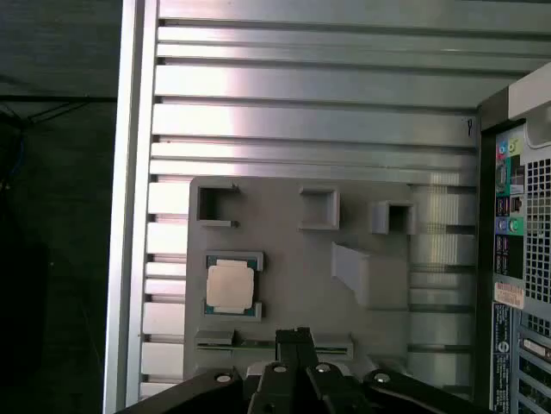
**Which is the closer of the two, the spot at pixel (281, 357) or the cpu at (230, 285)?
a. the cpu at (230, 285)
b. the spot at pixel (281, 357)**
b.

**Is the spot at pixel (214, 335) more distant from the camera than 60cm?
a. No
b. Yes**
a.

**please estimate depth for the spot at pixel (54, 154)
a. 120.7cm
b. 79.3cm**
a.

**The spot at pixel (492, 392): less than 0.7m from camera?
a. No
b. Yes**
b.

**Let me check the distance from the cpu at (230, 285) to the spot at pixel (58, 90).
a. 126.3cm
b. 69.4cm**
a.

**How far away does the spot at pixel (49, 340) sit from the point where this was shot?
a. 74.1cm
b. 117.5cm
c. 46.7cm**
b.

